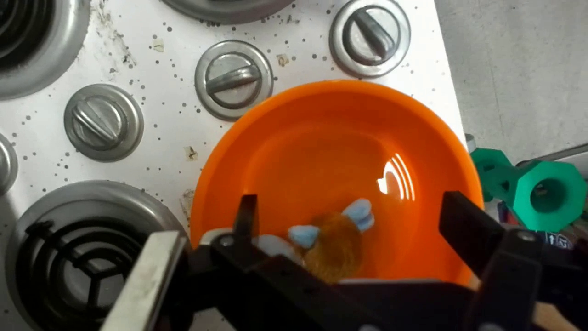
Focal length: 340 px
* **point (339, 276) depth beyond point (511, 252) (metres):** 0.09
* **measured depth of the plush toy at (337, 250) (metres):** 0.19
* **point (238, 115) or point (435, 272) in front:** point (435, 272)
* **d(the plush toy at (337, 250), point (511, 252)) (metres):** 0.10
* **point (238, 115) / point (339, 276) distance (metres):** 0.12
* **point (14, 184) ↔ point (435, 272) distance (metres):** 0.29
